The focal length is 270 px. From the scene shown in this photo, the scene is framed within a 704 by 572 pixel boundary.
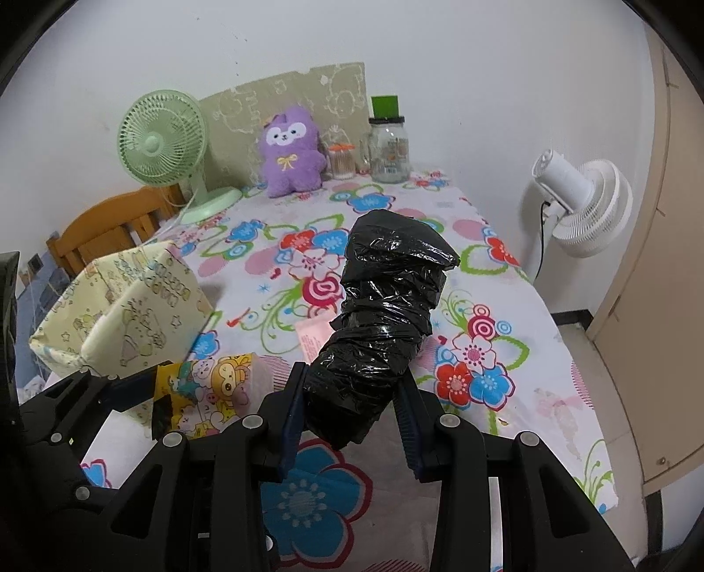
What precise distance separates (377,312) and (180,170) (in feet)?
1.80

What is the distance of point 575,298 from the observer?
902mm

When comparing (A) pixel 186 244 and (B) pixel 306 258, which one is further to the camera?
(A) pixel 186 244

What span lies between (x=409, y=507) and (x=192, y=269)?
407 millimetres

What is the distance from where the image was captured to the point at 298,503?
0.14 m

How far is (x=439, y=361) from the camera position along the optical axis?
0.20 m

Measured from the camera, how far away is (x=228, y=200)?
1.819 ft

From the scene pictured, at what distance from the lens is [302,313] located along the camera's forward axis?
0.868ft

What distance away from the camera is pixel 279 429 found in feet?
0.24

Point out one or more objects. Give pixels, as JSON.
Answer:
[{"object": "wooden chair", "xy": [114, 224]}]

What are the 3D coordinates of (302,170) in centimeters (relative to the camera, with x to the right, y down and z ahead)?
(-9.7, -26.7, 50.5)

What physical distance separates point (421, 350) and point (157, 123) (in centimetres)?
58.2

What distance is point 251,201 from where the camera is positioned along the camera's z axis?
0.55 metres

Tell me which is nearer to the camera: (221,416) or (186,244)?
(221,416)

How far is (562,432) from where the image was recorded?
137 mm

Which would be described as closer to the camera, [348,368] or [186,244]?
[348,368]

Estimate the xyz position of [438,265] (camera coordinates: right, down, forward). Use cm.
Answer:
(3.6, -1.5, 10.6)

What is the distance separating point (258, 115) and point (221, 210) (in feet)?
0.85
